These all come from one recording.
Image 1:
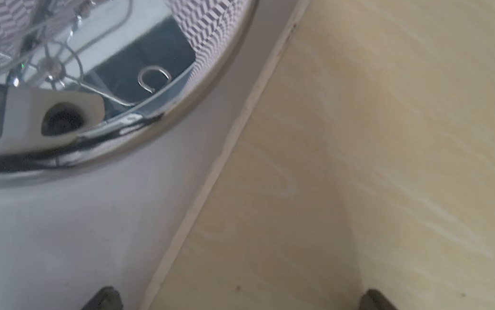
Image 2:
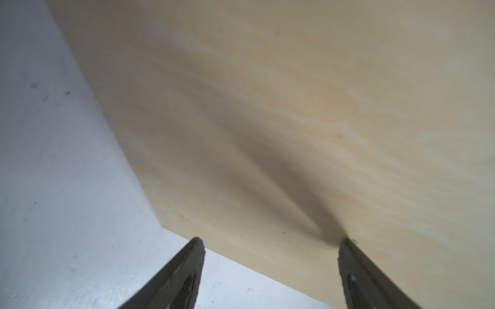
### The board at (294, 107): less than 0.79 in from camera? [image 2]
No.

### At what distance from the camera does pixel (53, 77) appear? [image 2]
5.6 in.

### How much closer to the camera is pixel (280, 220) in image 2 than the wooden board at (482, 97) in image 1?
1.2 in.

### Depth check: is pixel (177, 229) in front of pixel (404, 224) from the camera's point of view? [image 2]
No.

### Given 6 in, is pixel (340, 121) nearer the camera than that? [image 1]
Yes.

